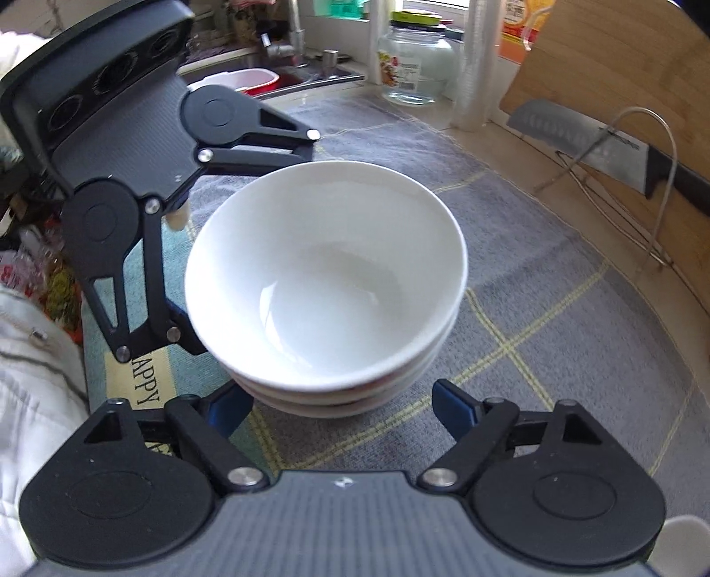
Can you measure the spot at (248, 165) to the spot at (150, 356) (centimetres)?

13.9 centimetres

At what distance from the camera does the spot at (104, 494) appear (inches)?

1.6 inches

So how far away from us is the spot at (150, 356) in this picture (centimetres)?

19.6 centimetres

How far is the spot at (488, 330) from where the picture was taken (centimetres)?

20.0 centimetres

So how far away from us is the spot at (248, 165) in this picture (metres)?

0.164 metres

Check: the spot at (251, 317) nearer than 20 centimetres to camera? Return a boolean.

true

